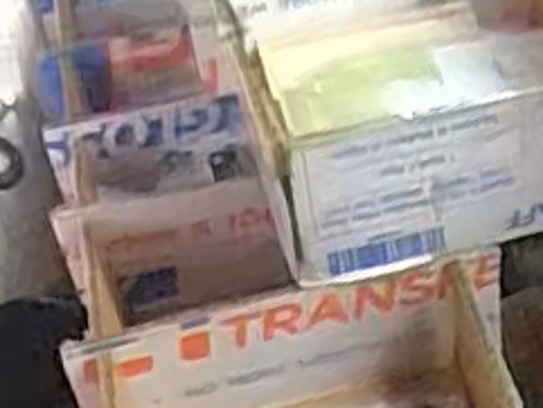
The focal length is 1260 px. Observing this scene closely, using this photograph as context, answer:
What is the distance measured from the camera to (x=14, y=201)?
64.9cm

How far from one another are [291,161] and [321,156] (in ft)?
0.036

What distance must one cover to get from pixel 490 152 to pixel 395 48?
10.1 centimetres

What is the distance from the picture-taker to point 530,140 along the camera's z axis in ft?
1.592

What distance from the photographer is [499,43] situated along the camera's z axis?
0.555 m

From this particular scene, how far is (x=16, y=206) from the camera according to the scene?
65.0 centimetres

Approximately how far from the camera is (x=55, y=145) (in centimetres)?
61.4

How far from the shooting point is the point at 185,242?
1.954 ft

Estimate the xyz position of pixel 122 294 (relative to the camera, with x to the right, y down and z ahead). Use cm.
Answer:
(-7.1, 4.4, 61.3)

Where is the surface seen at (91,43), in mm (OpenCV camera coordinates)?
(-92, -82, 661)

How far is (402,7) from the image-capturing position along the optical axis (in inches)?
23.06

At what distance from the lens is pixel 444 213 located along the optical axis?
1.655 ft

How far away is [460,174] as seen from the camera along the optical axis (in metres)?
0.490

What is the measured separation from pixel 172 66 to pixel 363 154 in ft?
0.738

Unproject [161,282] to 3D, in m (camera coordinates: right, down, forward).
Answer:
(-0.053, 0.038, 0.613)

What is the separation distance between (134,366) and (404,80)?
172 millimetres

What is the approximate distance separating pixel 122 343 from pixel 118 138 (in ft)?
0.445

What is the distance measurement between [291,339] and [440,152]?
0.113 m
